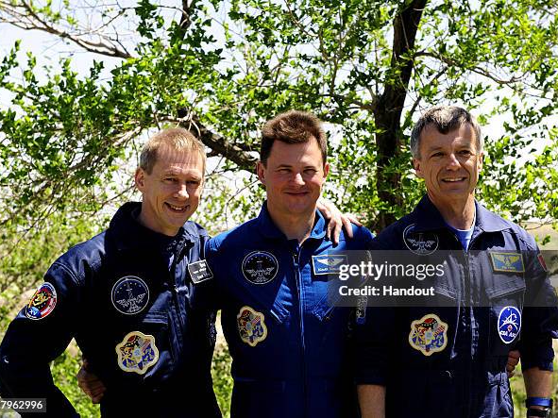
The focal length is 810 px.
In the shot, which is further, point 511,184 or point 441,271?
point 511,184

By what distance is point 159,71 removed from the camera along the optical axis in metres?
5.88

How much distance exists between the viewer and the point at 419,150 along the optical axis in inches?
136

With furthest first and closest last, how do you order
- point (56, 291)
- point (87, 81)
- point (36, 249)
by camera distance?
point (36, 249) > point (87, 81) > point (56, 291)

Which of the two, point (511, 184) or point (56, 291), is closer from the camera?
point (56, 291)

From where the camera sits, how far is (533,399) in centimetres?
353

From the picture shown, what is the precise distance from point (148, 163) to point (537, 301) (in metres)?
1.78

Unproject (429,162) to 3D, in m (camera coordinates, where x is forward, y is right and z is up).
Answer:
(3.40, 0.63, 0.19)

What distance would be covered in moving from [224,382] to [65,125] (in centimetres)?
297

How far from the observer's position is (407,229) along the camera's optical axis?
3440 mm

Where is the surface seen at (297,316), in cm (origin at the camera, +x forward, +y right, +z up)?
(340, 8, -45)

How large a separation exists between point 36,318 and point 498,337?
186cm

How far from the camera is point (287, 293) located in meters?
3.44

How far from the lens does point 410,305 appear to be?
11.0 ft

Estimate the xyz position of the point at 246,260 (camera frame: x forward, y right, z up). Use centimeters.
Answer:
(358, -14, -23)

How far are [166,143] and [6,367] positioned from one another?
1.11 meters

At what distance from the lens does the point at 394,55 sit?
6578mm

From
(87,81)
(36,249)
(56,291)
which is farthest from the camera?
(36,249)

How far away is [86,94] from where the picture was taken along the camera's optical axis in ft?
19.5

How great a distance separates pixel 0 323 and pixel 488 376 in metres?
6.50

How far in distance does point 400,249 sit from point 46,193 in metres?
3.78

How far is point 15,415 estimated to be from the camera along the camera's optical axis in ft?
18.1

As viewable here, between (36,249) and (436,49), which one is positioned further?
(36,249)
